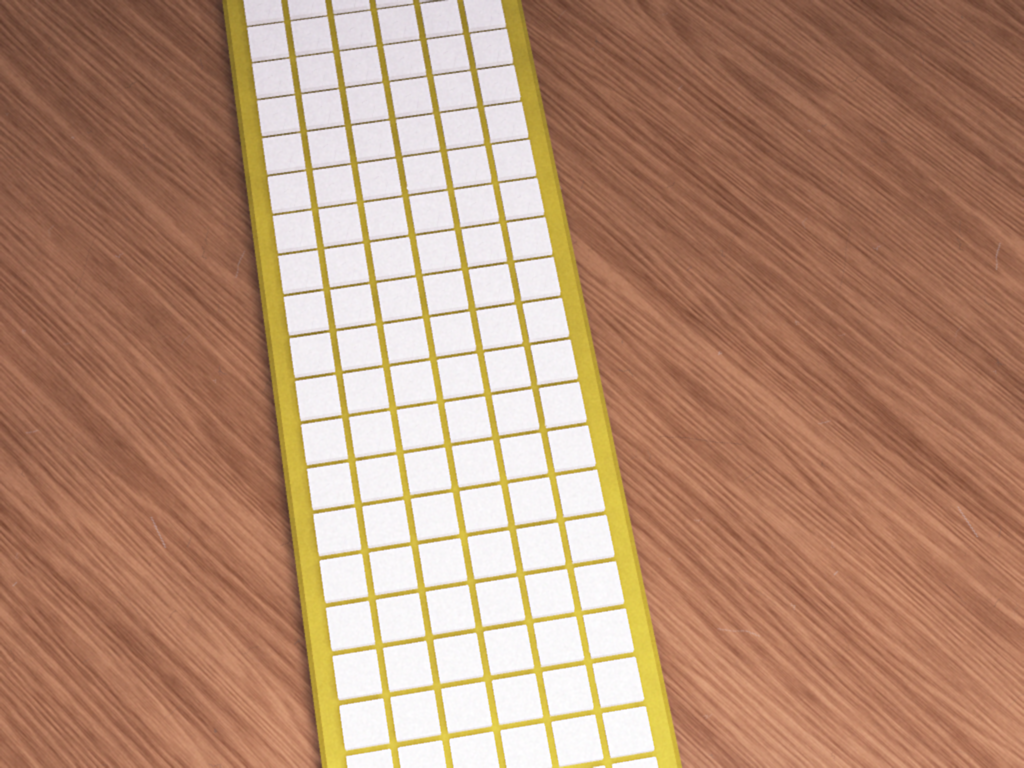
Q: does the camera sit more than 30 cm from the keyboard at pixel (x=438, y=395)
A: yes
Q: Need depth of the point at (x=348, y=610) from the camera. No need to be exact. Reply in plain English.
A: From the look of it, the point at (x=348, y=610) is 69 cm from the camera.
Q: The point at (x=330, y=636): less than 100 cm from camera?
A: yes
